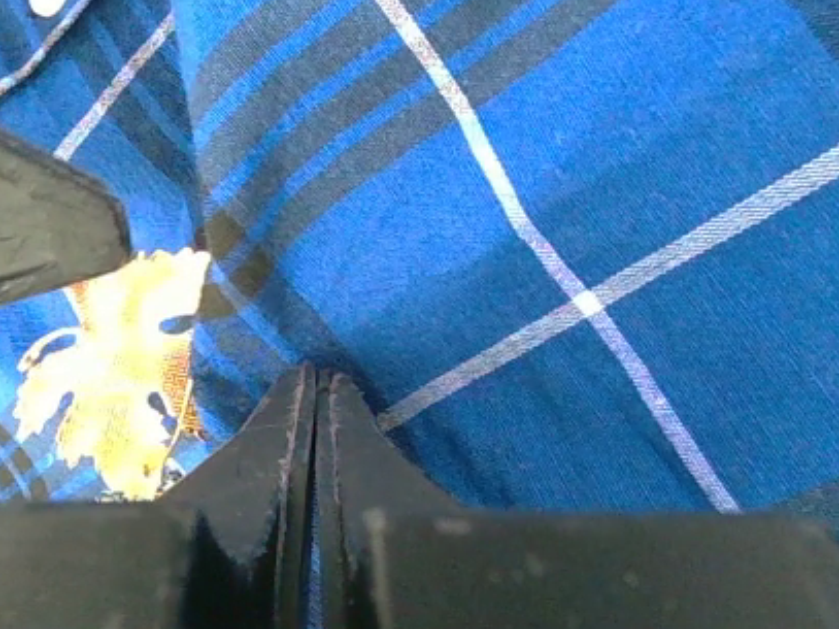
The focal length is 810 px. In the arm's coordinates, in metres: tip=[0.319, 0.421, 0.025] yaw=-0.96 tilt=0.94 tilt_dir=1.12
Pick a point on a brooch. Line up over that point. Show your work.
Brooch: at (118, 372)
Spot straight below the gripper: (315, 389)
Gap right in the image ~ -0.048 m
Gap up in the image ~ -0.002 m
Image right, in the arm's axes = (cos(yaw), sin(yaw)) = (cos(-0.96), sin(-0.96)) = (0.574, -0.819)
Image up, in the arm's axes = (-sin(yaw), cos(yaw)) = (0.819, 0.574)
Move = gap right * image right + gap up * image up = -0.048 * (0.574, -0.819) + (-0.002) * (0.819, 0.574) = (-0.029, 0.038) m
Target = tip + move = (0.319, 0.421) + (-0.029, 0.038) = (0.290, 0.459) m
Length of the move = sqrt((-0.029)**2 + 0.038**2) = 0.048 m
Lined up already (within 0.02 m)? 0.048 >= 0.02, so no
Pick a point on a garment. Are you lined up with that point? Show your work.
Garment: at (596, 64)
Spot straight below the gripper: (315, 389)
Gap right in the image ~ 0.049 m
Gap up in the image ~ 0.053 m
Image right, in the arm's axes = (cos(yaw), sin(yaw)) = (cos(-0.96), sin(-0.96)) = (0.574, -0.819)
Image up, in the arm's axes = (-sin(yaw), cos(yaw)) = (0.819, 0.574)
Move = gap right * image right + gap up * image up = 0.049 * (0.574, -0.819) + 0.053 * (0.819, 0.574) = (0.072, -0.010) m
Target = tip + move = (0.319, 0.421) + (0.072, -0.010) = (0.391, 0.411) m
Length of the move = sqrt(0.072**2 + (-0.010)**2) = 0.073 m
Lined up (within 0.02 m)? 0.073 >= 0.02, so no
